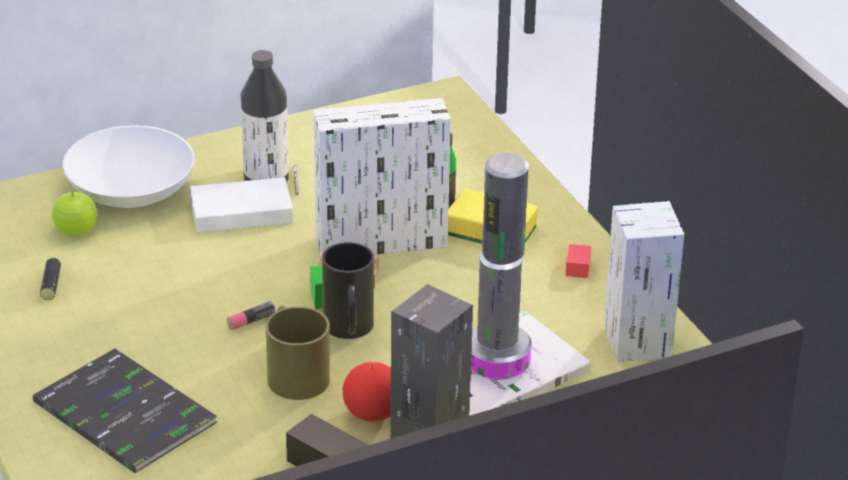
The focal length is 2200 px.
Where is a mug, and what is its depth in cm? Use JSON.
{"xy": [348, 289], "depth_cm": 281.5}
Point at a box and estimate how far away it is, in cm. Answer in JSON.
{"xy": [430, 361], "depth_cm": 258.8}
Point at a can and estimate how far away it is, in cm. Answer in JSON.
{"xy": [498, 304], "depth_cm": 273.8}
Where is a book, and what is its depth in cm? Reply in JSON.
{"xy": [125, 410], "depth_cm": 273.8}
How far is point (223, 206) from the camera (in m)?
3.08
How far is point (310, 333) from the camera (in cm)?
281.0
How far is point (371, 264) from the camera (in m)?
2.84
